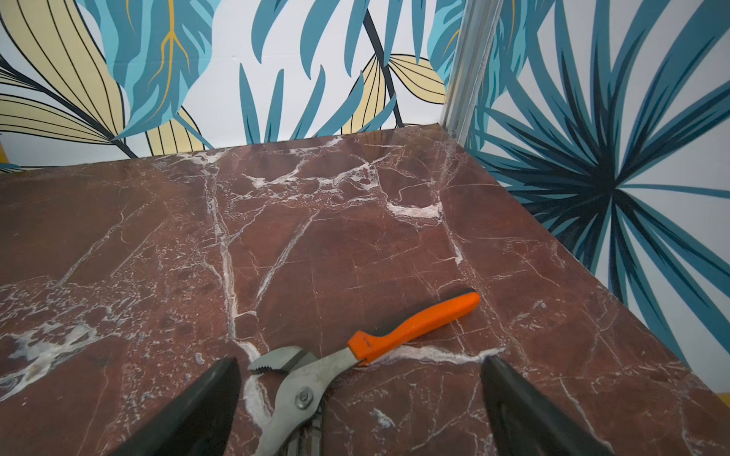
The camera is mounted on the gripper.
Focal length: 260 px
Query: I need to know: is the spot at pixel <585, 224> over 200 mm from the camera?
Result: Yes
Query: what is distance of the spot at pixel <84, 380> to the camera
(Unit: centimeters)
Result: 18 cm
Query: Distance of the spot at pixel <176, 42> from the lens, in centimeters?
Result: 33 cm
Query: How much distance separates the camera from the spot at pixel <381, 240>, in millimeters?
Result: 266 mm
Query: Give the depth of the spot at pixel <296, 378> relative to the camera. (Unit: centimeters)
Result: 17 cm
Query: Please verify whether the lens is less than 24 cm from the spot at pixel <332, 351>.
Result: Yes
